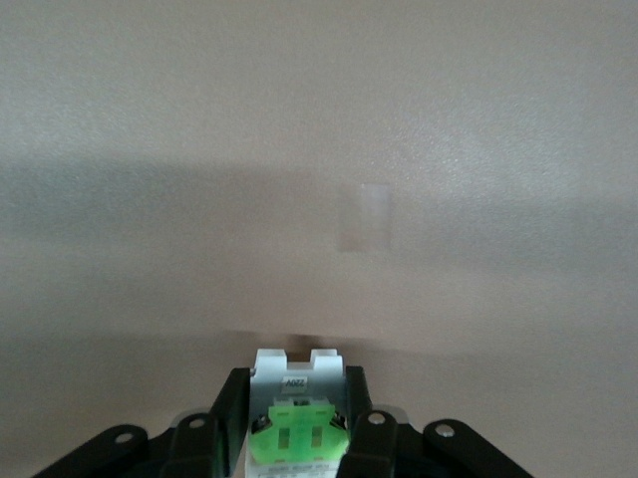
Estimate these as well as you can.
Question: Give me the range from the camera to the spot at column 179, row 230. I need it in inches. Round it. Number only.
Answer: 6

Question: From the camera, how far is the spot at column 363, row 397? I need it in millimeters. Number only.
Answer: 134

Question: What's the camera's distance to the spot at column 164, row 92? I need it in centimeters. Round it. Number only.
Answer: 15

